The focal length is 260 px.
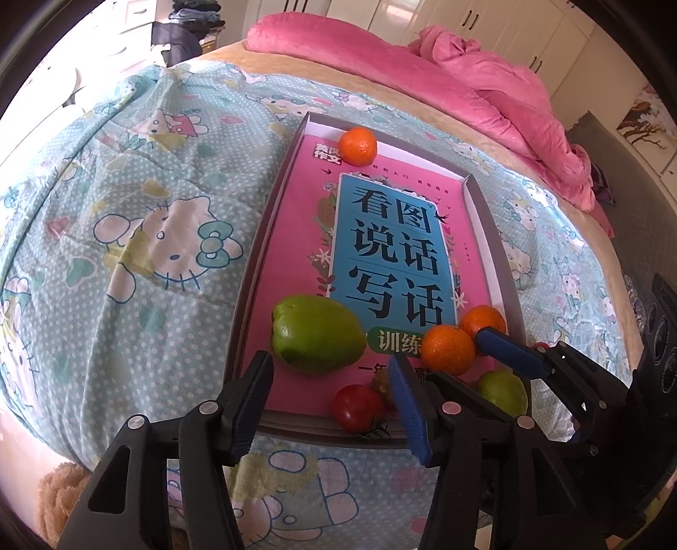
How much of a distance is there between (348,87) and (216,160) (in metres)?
0.354

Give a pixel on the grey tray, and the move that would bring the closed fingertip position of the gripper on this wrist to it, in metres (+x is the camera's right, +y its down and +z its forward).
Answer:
(493, 231), offset (0.177, -0.100, 0.114)

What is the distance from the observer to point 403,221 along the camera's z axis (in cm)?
23.8

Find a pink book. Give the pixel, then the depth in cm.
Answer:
(296, 254), 18.7 cm

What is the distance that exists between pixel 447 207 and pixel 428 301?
5.46 inches

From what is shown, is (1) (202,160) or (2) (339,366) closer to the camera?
(2) (339,366)

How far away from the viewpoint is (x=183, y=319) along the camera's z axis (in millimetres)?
140

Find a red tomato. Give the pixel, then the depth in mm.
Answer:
(358,406), 127 mm

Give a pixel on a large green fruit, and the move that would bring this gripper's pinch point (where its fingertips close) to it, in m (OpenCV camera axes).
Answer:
(317, 334), offset (-0.007, -0.013, -0.003)

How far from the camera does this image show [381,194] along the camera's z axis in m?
0.249

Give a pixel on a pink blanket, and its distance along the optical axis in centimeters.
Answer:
(508,97), 52.9 centimeters

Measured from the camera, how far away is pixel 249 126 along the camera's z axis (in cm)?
24.9

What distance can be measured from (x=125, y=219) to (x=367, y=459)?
0.251 meters

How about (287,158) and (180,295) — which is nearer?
(180,295)

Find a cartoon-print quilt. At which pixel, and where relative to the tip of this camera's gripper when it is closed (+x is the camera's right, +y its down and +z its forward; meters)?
(127, 212), offset (-0.170, -0.099, 0.028)

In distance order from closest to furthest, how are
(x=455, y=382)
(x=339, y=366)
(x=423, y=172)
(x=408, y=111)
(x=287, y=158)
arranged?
(x=455, y=382) → (x=339, y=366) → (x=287, y=158) → (x=423, y=172) → (x=408, y=111)

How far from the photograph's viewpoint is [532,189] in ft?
1.487

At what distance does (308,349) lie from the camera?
12.5 centimetres

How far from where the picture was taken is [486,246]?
0.249 metres

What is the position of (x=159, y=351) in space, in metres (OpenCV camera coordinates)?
(-0.104, 0.037, 0.128)

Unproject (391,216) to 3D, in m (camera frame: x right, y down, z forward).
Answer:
(0.055, -0.070, 0.237)

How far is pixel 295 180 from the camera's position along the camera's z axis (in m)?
0.221

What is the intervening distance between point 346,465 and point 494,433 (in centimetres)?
10.5
